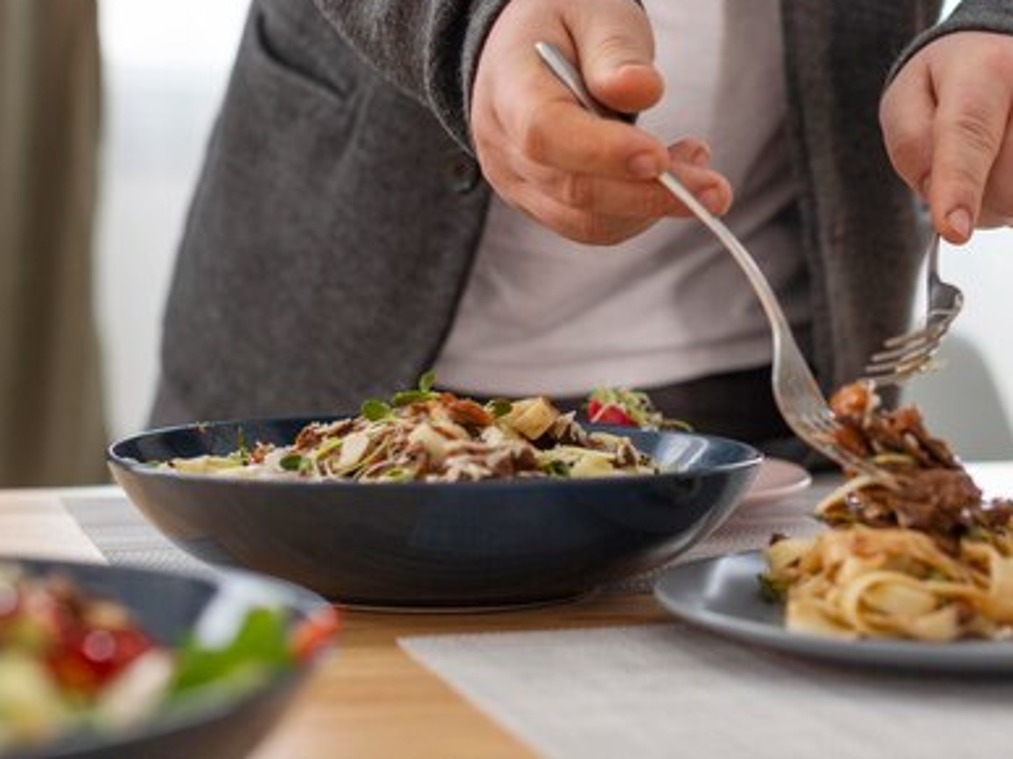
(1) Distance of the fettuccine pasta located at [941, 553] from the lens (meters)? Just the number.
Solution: 1.12
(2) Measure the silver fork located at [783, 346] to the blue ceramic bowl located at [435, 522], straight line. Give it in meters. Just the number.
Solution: 0.22
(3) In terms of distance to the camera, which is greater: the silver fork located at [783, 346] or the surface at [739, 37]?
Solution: surface at [739, 37]
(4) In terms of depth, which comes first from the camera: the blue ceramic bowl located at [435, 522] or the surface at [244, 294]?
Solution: blue ceramic bowl located at [435, 522]
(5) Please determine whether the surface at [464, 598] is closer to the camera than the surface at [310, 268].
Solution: Yes.
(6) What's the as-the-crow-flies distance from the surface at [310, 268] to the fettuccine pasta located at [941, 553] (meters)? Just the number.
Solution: 0.72
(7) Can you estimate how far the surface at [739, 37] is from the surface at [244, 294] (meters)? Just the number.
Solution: 0.32
